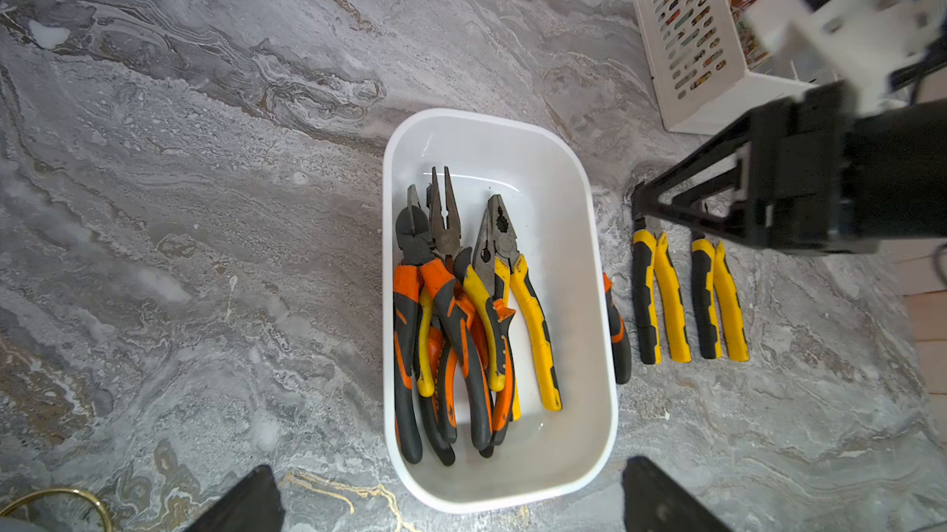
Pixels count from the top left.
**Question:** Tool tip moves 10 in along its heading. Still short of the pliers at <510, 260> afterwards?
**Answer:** No.

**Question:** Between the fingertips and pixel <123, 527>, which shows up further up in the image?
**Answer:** In the image, the fingertips appear further up.

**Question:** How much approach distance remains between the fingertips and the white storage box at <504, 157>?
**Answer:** 24.0 cm or so.

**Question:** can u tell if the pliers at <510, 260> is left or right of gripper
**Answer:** The pliers at <510, 260>? right.

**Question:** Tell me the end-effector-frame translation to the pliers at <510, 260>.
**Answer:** The TCP reaches the pliers at <510, 260> after a tool-frame translation of 4.9 cm to the right, 3.6 cm down and 20.5 cm forward.

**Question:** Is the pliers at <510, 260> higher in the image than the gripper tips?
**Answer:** Yes.

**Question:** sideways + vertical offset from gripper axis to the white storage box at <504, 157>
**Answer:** The sideways and vertical offset from the gripper's axis to the white storage box at <504, 157> is 4.4 cm to the right and 3.6 cm up.

